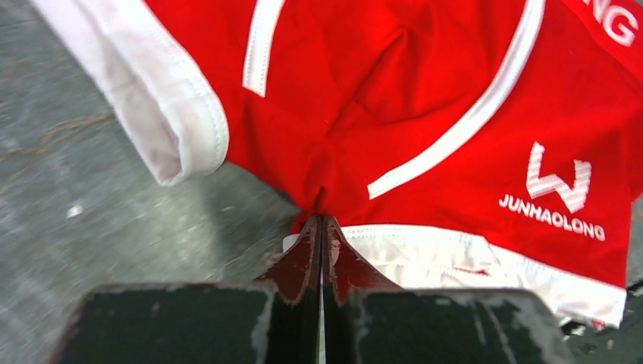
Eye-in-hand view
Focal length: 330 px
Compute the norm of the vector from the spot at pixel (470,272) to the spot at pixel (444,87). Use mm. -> Around 93 mm
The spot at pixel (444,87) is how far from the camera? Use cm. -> Around 16.0 cm
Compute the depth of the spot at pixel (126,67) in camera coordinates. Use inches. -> Around 4.9 in
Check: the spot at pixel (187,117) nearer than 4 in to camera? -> No
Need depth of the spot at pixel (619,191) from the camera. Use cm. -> Around 18.3 cm
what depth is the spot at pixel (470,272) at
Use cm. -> Around 16.4 cm
